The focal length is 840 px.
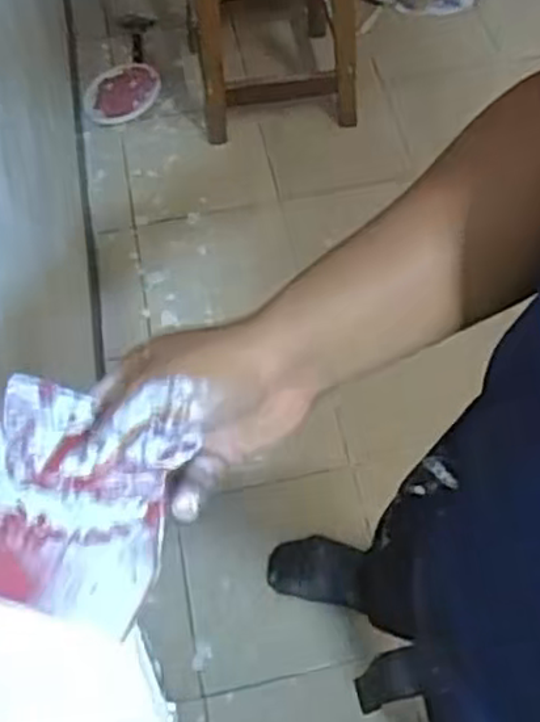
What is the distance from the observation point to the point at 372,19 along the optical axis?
6.288ft

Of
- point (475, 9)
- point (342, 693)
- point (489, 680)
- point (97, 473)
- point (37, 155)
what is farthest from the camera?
point (475, 9)

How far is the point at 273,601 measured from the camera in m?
1.345

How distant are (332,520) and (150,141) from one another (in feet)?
2.908

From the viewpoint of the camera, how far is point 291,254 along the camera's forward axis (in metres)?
1.645

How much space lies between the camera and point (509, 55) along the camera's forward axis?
1993mm

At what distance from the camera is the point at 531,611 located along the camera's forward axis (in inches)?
12.73

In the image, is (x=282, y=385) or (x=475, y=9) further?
(x=475, y=9)

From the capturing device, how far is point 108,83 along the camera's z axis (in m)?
1.851

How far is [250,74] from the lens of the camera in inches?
65.36

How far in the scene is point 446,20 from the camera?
1.954m

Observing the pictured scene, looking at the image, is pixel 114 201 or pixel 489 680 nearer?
pixel 489 680

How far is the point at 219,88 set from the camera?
5.565 feet

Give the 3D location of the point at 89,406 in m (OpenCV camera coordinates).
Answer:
(-0.090, 0.022, 0.429)

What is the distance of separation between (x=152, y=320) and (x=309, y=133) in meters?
0.561

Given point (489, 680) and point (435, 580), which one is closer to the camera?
point (489, 680)

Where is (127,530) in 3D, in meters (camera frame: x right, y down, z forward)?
(-0.063, 0.076, 0.386)

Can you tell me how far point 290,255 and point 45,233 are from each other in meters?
0.468

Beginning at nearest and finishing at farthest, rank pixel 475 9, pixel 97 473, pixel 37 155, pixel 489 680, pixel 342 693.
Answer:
1. pixel 489 680
2. pixel 97 473
3. pixel 342 693
4. pixel 37 155
5. pixel 475 9

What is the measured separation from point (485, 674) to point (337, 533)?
107.3 centimetres

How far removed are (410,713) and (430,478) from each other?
88.3cm

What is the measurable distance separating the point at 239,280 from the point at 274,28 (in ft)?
2.155

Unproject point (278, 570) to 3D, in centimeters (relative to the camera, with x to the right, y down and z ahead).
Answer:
(1.5, 31.1, 127.4)
